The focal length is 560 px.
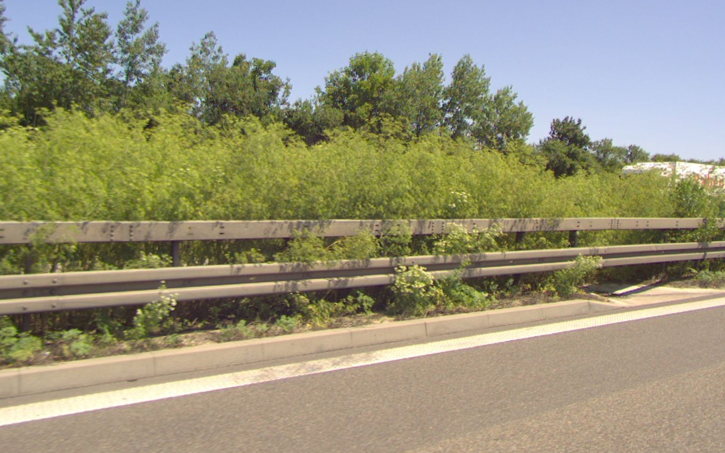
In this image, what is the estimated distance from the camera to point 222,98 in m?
35.4

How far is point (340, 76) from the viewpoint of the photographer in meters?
42.7

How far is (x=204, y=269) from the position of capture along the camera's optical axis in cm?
526

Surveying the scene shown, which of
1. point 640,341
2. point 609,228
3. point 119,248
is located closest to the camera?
point 119,248

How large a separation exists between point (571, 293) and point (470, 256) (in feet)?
5.59

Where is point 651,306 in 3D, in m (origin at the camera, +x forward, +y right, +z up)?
(8.33, 3.97, -1.05)

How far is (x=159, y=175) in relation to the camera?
5401mm

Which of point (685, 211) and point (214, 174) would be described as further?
point (685, 211)

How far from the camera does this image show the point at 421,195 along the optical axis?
25.0ft

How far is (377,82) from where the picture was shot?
42.4 metres

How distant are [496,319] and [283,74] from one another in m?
32.6

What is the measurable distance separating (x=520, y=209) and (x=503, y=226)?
0.45 meters

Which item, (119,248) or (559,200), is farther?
(559,200)

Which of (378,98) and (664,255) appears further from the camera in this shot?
(378,98)

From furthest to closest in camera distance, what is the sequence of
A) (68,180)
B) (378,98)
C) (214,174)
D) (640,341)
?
(378,98) → (640,341) → (214,174) → (68,180)

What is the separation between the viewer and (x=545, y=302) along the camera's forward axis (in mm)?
7590

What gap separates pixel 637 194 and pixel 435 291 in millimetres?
5887

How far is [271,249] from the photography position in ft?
20.5

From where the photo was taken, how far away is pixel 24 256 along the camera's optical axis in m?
4.66

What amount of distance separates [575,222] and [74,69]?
87.7ft

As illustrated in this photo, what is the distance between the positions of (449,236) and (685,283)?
587 centimetres

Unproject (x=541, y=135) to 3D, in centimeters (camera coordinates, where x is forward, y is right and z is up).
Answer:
(5316, 1628, 809)

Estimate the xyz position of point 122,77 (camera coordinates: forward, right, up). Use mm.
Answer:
(30770, -13992, 8350)
